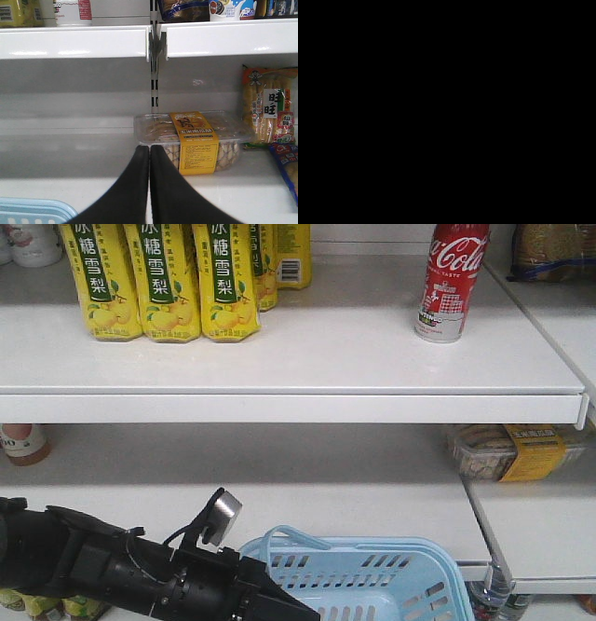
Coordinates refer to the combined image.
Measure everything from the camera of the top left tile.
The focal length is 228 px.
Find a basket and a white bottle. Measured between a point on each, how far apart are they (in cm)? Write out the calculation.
Basket: pixel (32, 209), depth: about 28.2 cm
White bottle: pixel (72, 11), depth: about 31.9 cm
Offset across the image: about 26.0 cm
Depth offset = 31.9 - 28.2 = 3.7 cm
Straight-line distance = sqrt(offset across the image^2 + depth offset^2) = sqrt(26.0^2 + 3.7^2) = 26.3 cm
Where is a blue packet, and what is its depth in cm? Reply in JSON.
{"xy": [286, 165], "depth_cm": 45.4}
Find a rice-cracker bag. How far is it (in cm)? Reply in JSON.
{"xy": [270, 112], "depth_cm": 55.1}
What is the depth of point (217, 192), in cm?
42.6
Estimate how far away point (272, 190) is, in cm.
42.8
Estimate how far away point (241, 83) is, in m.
0.602
